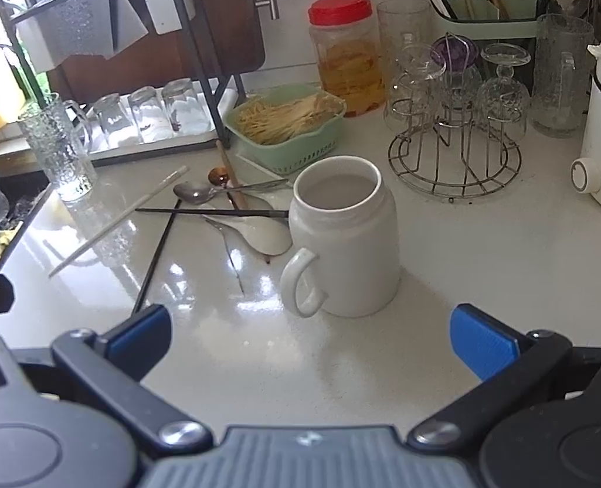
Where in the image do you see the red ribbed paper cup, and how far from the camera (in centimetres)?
This photo doesn't show any red ribbed paper cup.
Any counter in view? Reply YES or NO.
YES
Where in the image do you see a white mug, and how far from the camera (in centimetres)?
(346, 235), 33 centimetres
